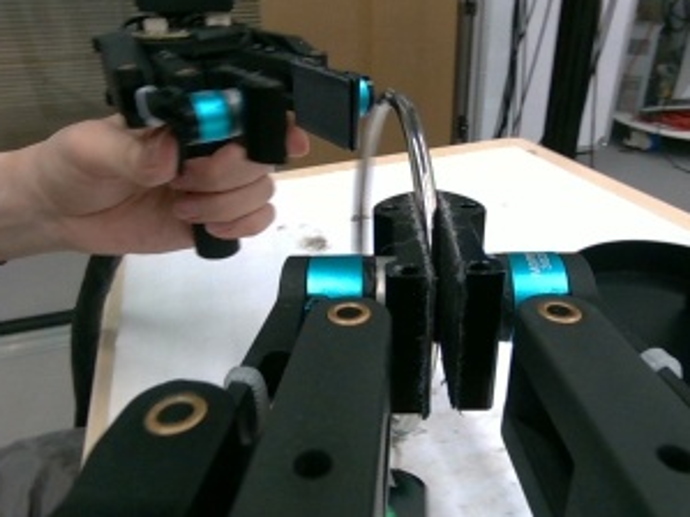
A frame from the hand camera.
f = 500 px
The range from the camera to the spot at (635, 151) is 2.535 m.
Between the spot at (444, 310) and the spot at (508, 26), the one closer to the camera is the spot at (444, 310).
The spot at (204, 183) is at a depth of 0.242 m.
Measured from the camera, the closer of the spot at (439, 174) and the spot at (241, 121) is the spot at (241, 121).
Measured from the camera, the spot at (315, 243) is 0.473 m away.
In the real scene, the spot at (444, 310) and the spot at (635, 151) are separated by 2.931 m, point to point.
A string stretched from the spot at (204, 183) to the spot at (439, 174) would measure 0.429 m.
